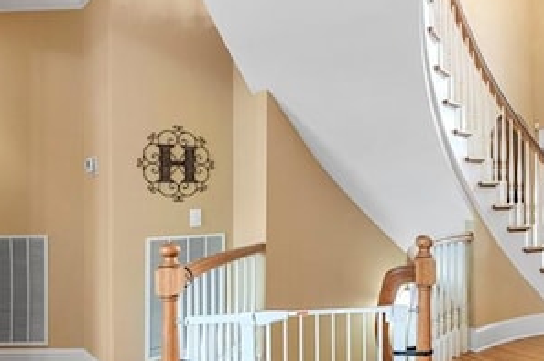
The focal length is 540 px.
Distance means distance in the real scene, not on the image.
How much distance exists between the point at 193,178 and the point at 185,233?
395 mm

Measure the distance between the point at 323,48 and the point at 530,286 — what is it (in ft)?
9.08

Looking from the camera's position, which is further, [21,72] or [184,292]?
[21,72]

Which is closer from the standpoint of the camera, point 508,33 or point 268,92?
point 268,92

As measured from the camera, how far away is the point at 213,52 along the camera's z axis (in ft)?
13.5

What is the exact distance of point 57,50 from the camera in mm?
4288

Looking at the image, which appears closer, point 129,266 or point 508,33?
point 129,266

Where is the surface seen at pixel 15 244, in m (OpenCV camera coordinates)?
(-1.81, 0.46, 4.28)

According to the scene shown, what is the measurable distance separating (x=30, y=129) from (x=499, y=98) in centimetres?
349

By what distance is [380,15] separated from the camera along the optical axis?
270 centimetres

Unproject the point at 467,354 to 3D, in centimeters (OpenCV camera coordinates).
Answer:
(148, 131, 383)

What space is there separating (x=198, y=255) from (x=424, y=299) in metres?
2.08

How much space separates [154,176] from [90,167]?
514 millimetres

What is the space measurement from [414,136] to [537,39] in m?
4.99

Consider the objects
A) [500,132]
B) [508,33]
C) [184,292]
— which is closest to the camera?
[184,292]

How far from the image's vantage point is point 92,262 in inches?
160

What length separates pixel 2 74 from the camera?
4.32m

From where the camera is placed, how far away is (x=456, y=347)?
3.82m

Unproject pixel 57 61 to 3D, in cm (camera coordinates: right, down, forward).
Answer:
(-154, -88, 429)

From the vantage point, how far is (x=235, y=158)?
4102 mm

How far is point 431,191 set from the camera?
367 centimetres

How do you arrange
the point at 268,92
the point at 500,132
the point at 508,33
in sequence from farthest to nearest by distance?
1. the point at 508,33
2. the point at 500,132
3. the point at 268,92

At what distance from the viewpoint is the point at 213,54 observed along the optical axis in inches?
162
